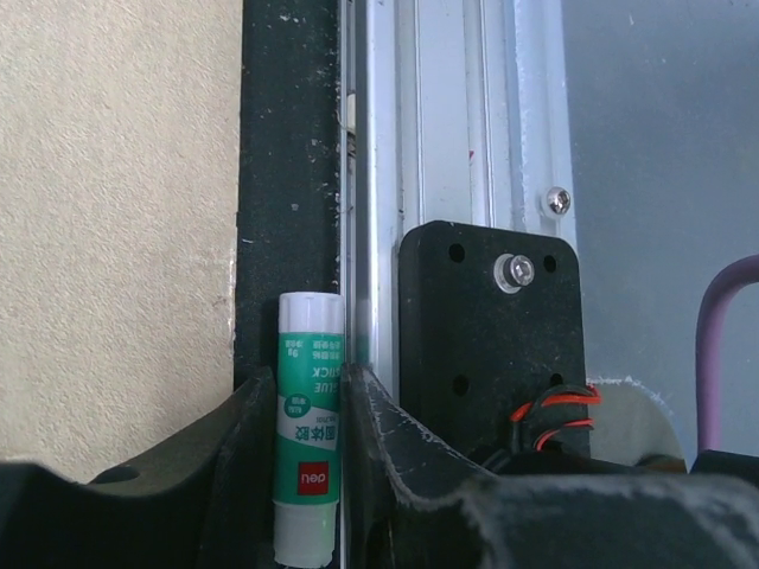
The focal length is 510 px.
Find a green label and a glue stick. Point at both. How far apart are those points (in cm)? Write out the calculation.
Green label: at (310, 356), depth ≈ 14.0 cm
Glue stick: at (310, 317), depth ≈ 14.0 cm
Difference in the image plane ≈ 1.1 cm
Depth difference = 14.0 - 14.0 = 0.0 cm
Straight-line distance = √(difference in the image plane² + depth difference²) = √(1.1² + 0.0²) = 1.1 cm
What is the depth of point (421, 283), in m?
0.15
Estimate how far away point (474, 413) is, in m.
0.15
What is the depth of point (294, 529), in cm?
13.7
